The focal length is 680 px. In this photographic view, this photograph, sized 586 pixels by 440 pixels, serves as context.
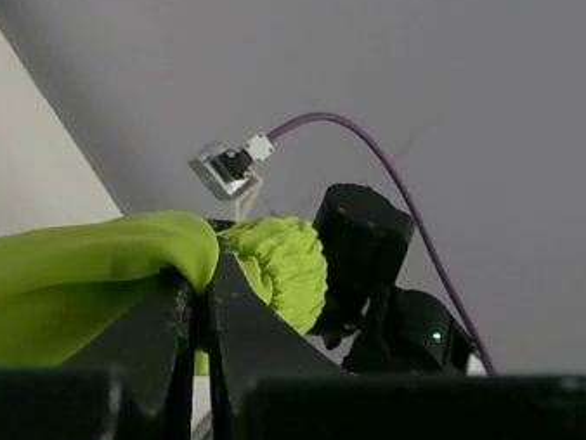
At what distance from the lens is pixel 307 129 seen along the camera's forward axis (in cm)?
85.1

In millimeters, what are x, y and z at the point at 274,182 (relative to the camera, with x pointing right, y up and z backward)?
(-26, 50, -898)

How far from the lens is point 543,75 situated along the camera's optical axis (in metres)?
0.73

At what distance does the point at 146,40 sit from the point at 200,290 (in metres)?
0.83

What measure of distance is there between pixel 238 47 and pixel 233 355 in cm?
79.9

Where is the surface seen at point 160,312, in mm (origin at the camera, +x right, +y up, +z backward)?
(-19, -13, -97)

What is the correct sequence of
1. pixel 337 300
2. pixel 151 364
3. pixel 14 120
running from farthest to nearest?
pixel 14 120, pixel 337 300, pixel 151 364

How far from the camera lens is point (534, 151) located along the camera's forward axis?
763 millimetres

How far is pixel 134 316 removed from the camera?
9.6 centimetres

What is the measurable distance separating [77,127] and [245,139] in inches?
9.87

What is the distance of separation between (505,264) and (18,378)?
83.2cm

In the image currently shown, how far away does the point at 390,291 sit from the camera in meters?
0.53

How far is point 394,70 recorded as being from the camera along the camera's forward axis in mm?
784

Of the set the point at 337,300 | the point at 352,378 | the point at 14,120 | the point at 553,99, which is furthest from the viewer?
the point at 14,120

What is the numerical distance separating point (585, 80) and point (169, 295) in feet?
2.32

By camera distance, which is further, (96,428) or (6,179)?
(6,179)

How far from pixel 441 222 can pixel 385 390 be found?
32.11 inches

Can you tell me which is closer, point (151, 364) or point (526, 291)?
point (151, 364)

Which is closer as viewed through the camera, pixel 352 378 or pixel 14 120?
pixel 352 378

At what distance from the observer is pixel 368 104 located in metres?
0.81

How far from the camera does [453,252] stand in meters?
0.84

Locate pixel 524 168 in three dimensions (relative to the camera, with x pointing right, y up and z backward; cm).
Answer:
(25.0, 5.8, -77.5)

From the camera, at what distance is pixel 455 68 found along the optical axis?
759mm
